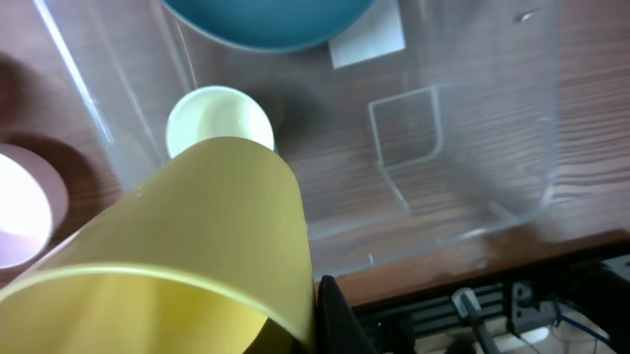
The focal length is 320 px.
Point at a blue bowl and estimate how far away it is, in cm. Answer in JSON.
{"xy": [259, 25], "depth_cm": 26.7}
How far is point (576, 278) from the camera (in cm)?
38.4
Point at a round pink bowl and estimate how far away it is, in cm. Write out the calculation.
Location: (25, 168)
Edge pixels: (33, 153), (33, 257)
Size in the image = 257 - 153 = 104 px
Real size ~ 9.8 cm
Depth = focal length * real size / size in the image = 320 * 9.8 / 104 = 30.2 cm
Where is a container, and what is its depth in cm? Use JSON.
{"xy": [414, 128], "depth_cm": 33.9}
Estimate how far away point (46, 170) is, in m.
0.29
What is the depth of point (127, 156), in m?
0.32
